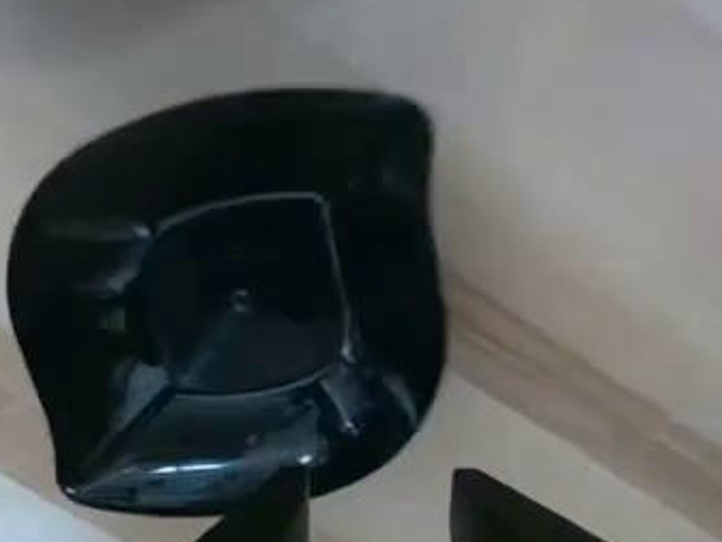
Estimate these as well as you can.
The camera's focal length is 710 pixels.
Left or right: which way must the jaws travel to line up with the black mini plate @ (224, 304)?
With the gripper as reference, the black mini plate @ (224, 304) sits to the left.

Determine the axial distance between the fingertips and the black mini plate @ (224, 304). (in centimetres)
Looking down the gripper's axis, the fingertips are behind the black mini plate @ (224, 304) by 3.9 cm.

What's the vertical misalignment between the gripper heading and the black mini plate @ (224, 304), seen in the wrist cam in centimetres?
From the hand camera's perspective, the black mini plate @ (224, 304) is offset from the gripper centerline by 2.0 cm up.

